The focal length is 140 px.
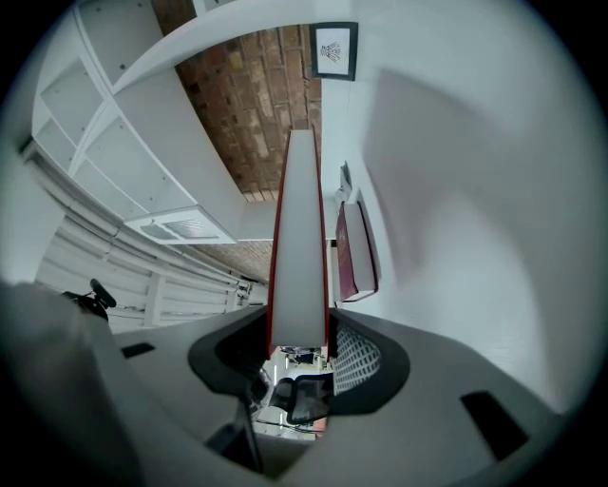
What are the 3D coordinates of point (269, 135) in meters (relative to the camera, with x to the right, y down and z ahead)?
(-0.127, -0.422, 0.508)

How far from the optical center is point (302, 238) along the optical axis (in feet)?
0.368

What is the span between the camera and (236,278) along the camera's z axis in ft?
8.986

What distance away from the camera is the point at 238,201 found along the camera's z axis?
714mm

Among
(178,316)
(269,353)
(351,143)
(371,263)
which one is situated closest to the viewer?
(269,353)

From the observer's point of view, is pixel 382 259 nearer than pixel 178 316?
Yes

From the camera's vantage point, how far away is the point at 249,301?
3.540 m

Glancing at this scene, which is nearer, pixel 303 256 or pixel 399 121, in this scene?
pixel 303 256

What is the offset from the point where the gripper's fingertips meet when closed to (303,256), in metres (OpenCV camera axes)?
(0.009, -0.040, 0.001)

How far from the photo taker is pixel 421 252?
12.9 centimetres

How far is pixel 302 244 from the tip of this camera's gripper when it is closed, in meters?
0.050

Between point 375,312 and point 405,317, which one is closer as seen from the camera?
point 405,317

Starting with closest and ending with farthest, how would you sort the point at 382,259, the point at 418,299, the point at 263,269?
the point at 418,299 → the point at 382,259 → the point at 263,269

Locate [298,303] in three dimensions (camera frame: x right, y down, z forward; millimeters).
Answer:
(-1, 46, 98)

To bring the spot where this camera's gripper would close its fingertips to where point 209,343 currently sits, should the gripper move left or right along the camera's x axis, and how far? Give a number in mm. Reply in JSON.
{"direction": "left", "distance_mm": 35}

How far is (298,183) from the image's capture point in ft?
0.421

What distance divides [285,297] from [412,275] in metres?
0.149

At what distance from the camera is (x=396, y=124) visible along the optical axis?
0.142 meters

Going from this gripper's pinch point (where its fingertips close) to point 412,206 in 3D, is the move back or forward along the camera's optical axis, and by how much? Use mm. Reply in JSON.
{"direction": "forward", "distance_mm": 35}

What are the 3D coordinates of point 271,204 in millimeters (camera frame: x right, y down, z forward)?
(-159, -193, 766)

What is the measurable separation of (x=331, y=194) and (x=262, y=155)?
0.377 metres

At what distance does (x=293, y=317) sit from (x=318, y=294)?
0.080ft

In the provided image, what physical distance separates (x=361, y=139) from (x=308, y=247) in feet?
1.059

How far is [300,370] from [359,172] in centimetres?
572.7

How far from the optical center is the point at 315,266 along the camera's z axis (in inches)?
4.16

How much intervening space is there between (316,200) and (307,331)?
0.339ft

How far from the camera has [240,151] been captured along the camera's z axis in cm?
56.9
